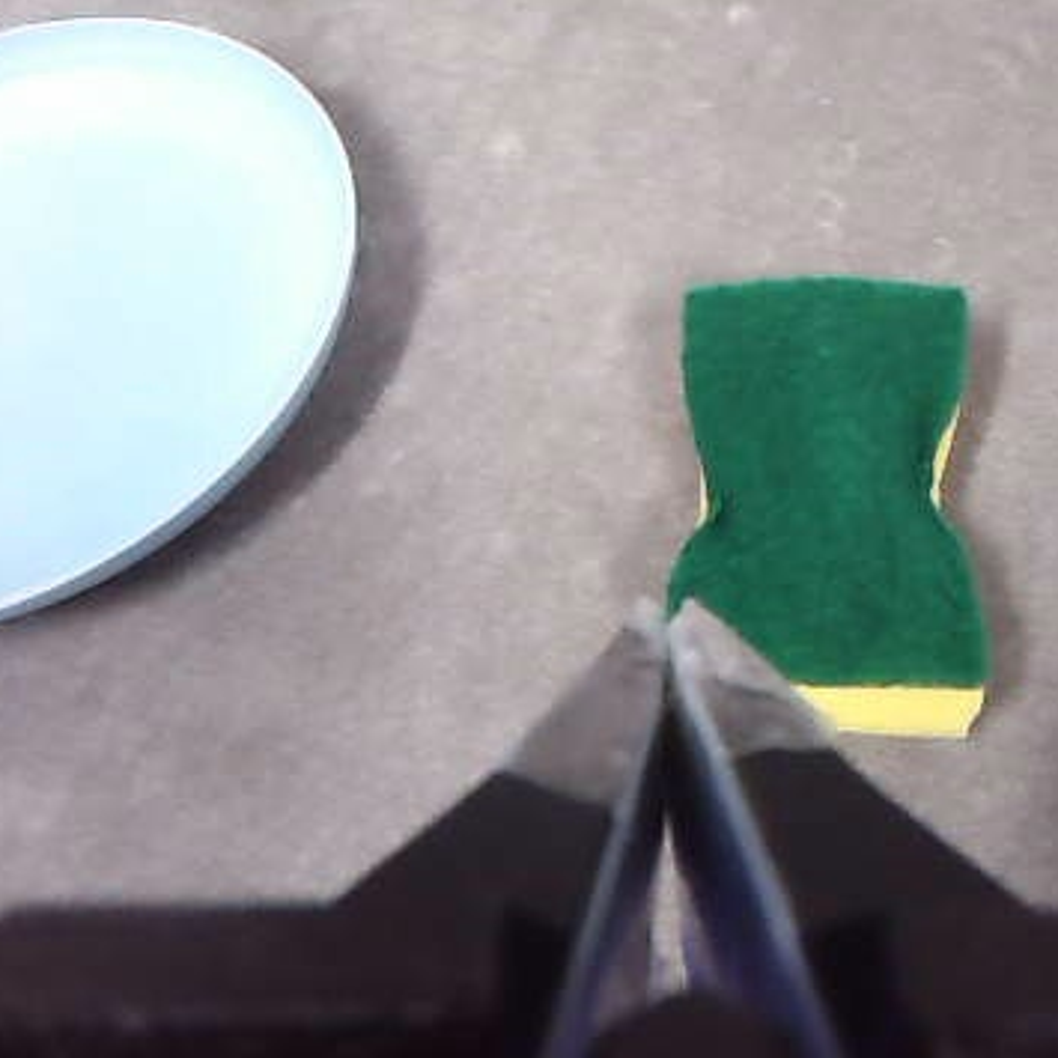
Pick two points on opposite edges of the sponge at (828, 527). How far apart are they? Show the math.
True size ~ 9.9 cm
Edge pixels: (828, 278), (828, 713)
Size in the image = 713 - 278 = 435 px
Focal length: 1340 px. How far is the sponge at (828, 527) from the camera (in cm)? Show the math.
Distance = focal length * true size / size in the image = 1340 * 9.9 / 435 = 30.5 cm
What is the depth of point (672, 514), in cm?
32.6
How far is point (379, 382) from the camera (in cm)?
35.5
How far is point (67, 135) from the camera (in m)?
0.404
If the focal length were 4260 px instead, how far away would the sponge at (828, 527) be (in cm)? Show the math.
Distance = focal length * true size / size in the image = 4260 * 9.9 / 435 = 97.0 cm
